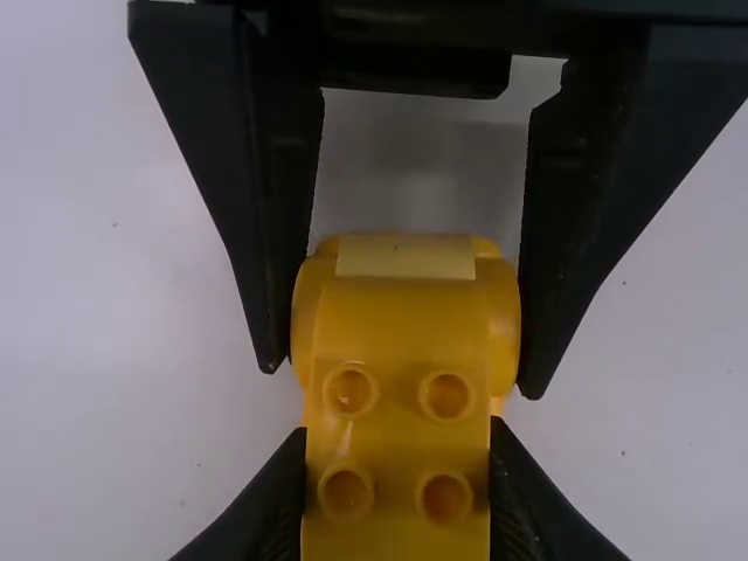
Distance from the end of the fingers to the yellow block at column 403, row 350, please. (Unit: mm) Reply in plain English.
Answer: Estimated at 27 mm.
